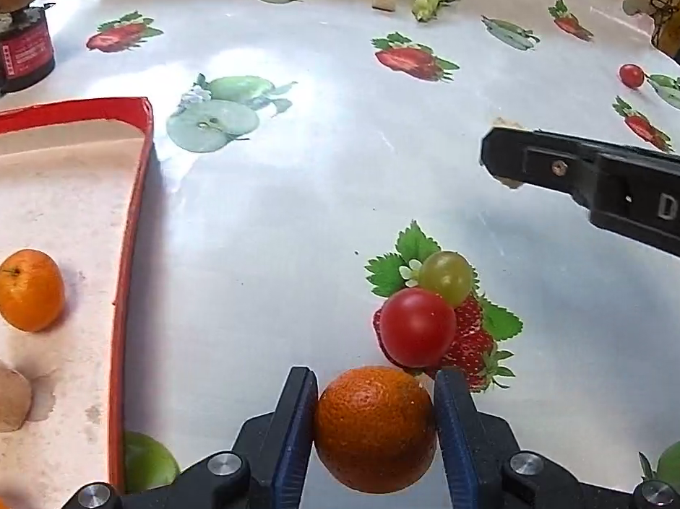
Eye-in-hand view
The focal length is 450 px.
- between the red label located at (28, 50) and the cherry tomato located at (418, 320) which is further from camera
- the red label
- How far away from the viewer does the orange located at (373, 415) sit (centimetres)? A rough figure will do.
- 10 centimetres
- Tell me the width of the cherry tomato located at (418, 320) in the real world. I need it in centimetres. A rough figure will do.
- 3 centimetres
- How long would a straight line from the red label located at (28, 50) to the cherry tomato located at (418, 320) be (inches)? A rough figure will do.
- 14 inches
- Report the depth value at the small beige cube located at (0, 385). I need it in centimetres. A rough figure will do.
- 12 centimetres
